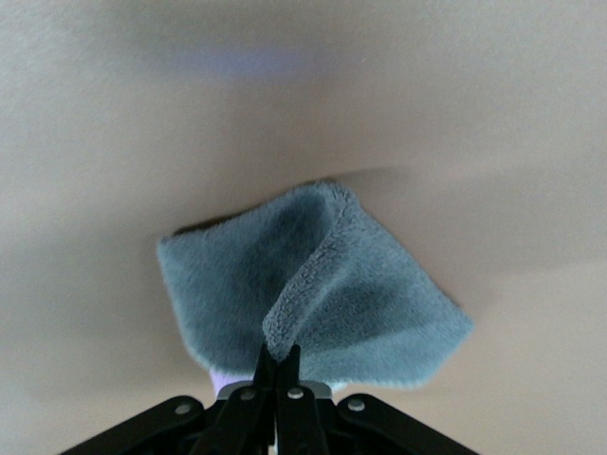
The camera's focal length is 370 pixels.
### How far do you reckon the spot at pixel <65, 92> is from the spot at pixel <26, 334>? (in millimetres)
About 163 mm.

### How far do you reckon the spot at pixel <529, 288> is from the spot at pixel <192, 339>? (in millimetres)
About 170 mm.

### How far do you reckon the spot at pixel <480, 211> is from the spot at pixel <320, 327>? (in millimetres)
About 88 mm.

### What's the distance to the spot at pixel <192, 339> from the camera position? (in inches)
I'd estimate 7.0 in.

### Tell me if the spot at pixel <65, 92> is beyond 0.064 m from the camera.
Yes.

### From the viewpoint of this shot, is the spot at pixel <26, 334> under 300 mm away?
Yes.

